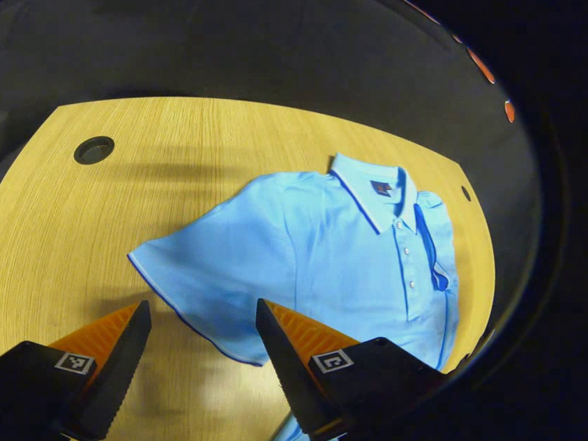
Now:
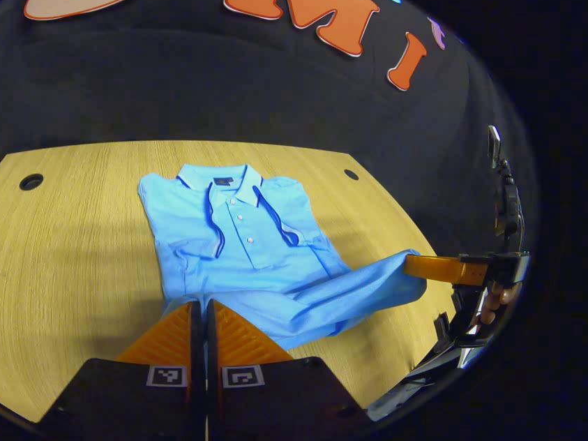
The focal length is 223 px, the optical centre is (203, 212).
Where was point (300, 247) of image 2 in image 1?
[441, 291]
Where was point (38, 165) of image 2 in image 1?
[104, 123]
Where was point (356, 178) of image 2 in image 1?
[469, 199]
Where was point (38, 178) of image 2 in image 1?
[106, 143]
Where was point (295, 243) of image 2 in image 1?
[441, 288]
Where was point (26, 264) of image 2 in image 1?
[89, 310]
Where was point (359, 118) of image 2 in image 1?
[477, 134]
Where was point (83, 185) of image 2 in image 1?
[186, 165]
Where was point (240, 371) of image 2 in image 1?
on the gripper
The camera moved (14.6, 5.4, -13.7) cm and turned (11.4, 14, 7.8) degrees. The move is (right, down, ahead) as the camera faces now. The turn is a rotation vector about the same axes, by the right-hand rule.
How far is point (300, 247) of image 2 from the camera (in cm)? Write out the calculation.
Same point in image 1: (441, 291)
Lens distortion: too large to triangulate
Estimated depth ≈ 33.8 cm
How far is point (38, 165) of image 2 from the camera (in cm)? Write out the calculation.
Same point in image 1: (104, 123)
Lens distortion: too large to triangulate
Estimated depth ≈ 41.4 cm
